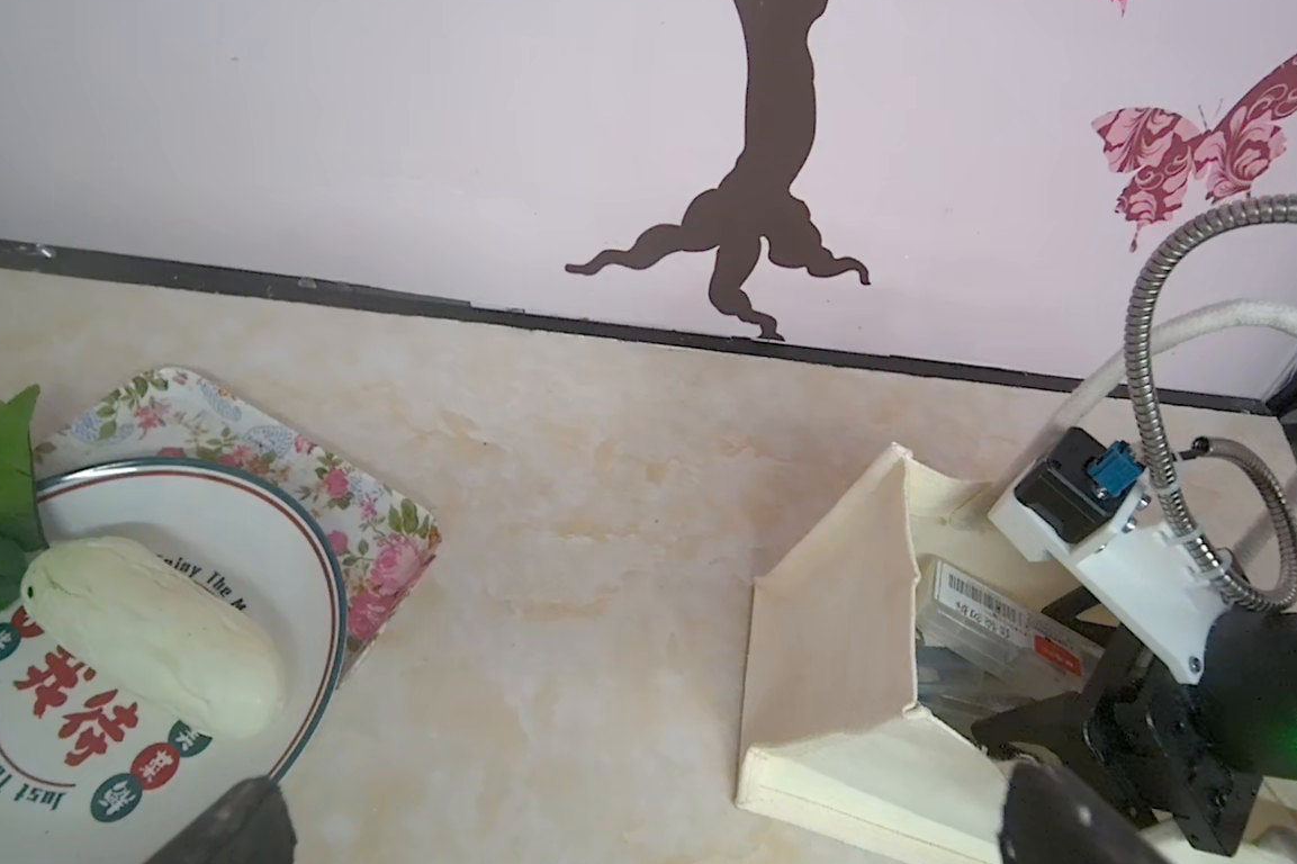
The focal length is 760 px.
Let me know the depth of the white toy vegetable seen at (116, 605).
32.1 centimeters
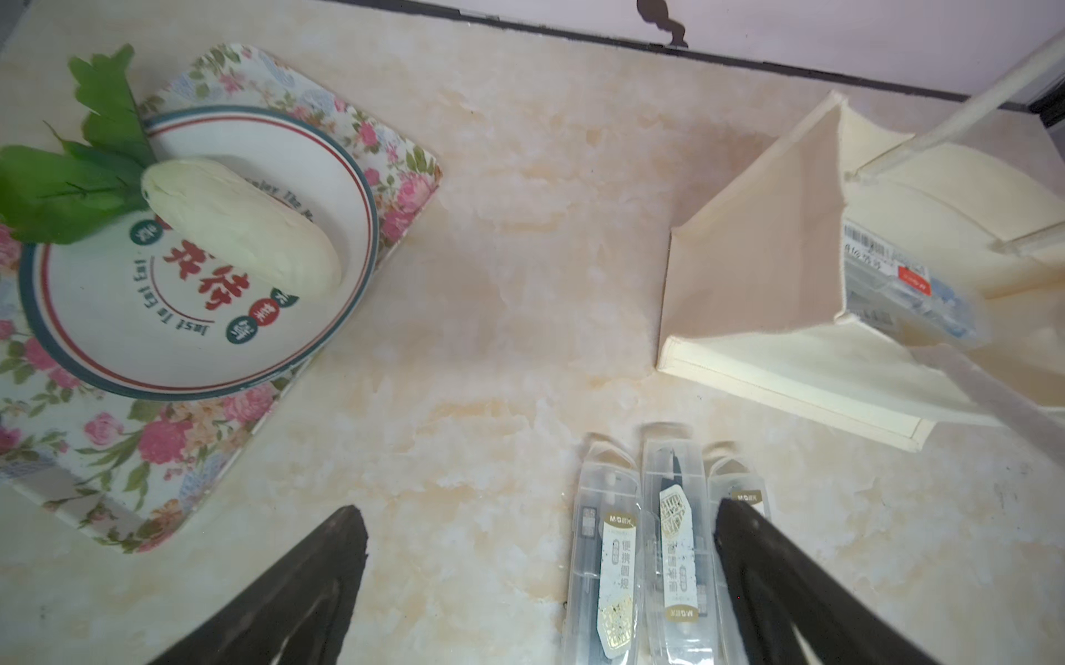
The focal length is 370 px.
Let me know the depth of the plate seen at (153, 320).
23.6 centimeters
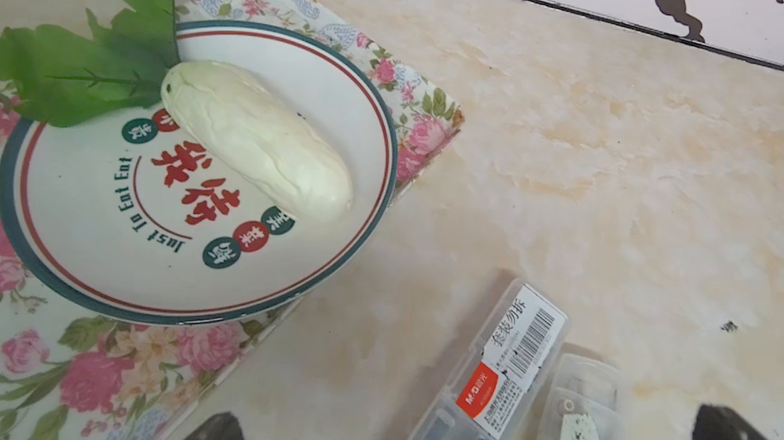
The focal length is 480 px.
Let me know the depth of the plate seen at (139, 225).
25.1 centimeters
